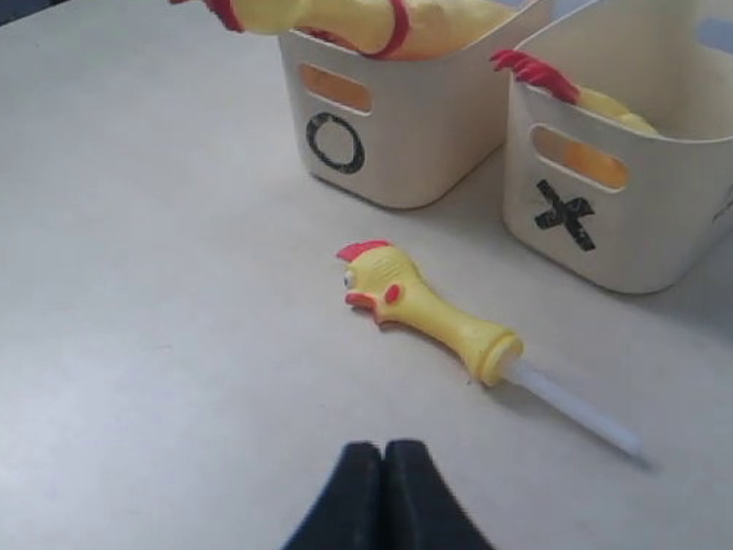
The forward offset of the long rubber chicken at (x=377, y=19) from the gripper's fingertips along the gripper's axis is 0.42m.
According to the wrist camera, the long rubber chicken at (x=377, y=19) sits relative to the claw's center line at 0.08m up.
